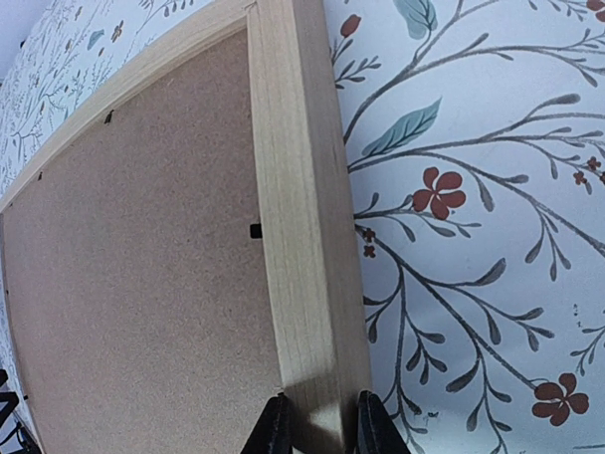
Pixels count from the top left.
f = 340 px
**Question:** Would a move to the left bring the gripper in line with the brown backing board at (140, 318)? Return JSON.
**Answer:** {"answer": true}

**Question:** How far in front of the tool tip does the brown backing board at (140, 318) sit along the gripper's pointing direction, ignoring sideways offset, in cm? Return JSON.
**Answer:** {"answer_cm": 5.8}

